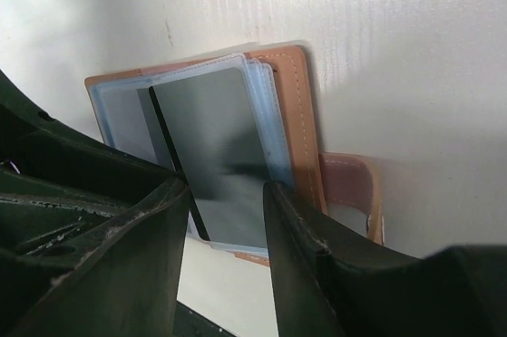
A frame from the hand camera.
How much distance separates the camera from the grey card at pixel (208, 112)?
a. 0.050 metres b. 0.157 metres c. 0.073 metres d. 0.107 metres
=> b
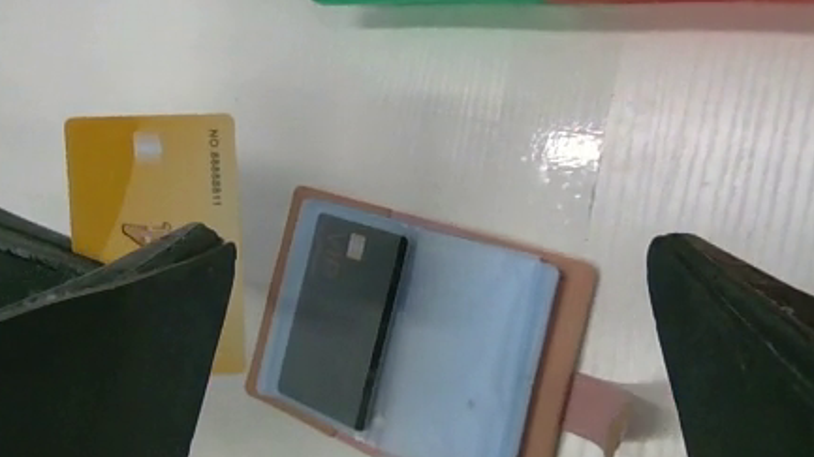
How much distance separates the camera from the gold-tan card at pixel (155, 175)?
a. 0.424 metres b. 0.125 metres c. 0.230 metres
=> c
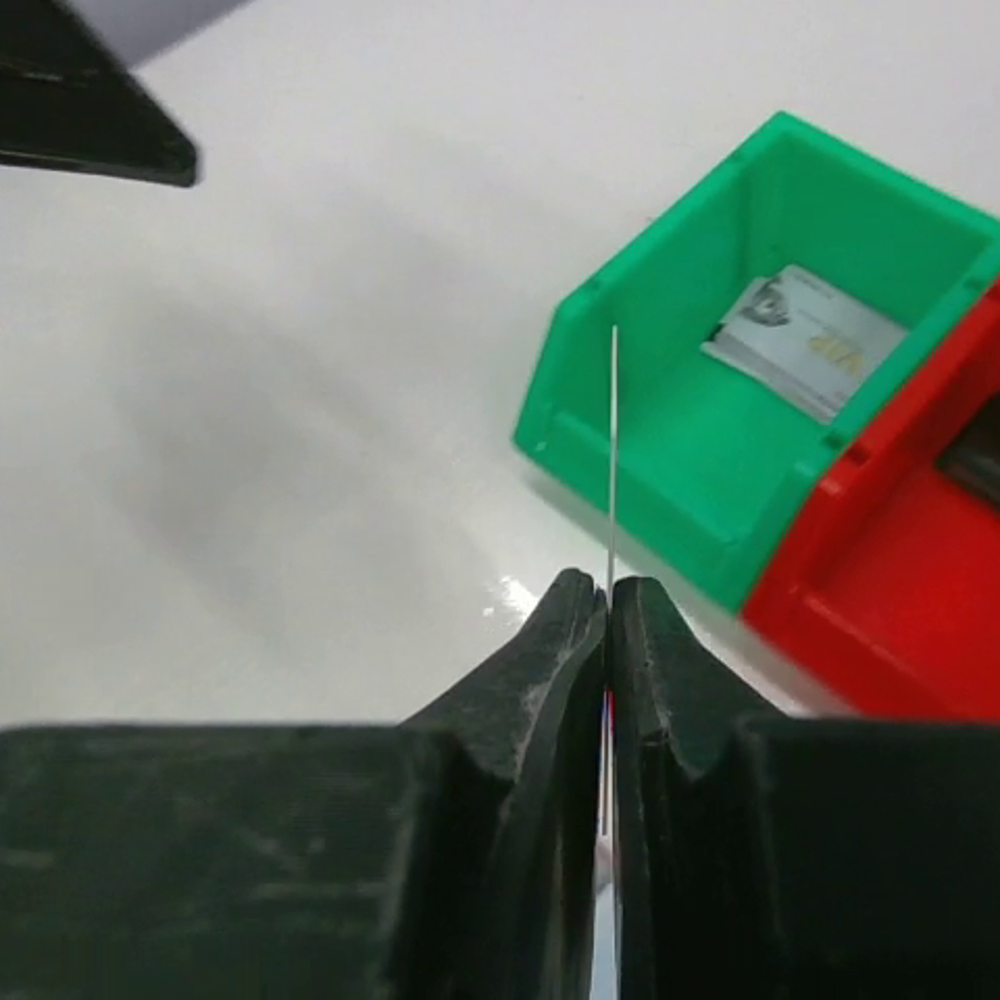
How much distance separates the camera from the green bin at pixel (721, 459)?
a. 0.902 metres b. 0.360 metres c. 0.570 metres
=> b
